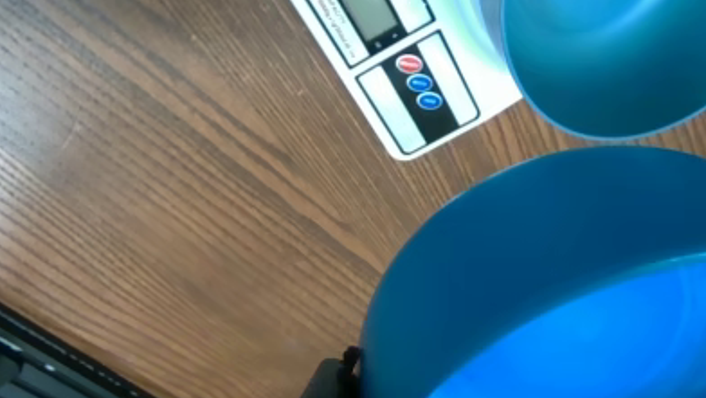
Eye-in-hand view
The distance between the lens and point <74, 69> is 12.2 in.
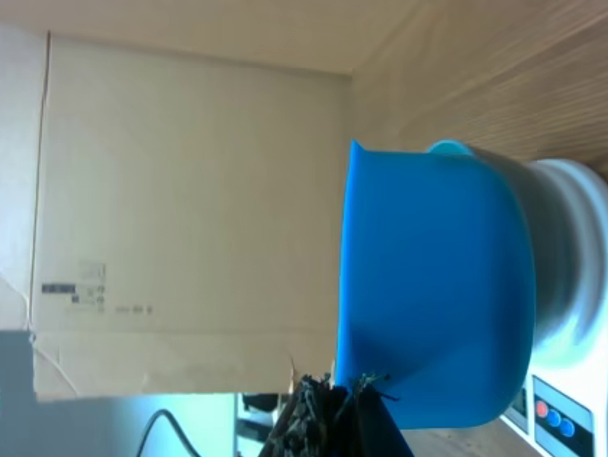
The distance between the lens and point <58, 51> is 36.0 in.
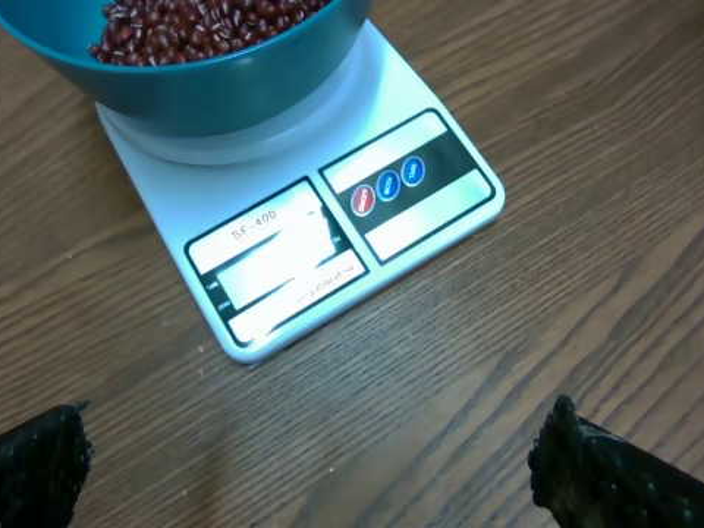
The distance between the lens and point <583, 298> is 9.0 in.
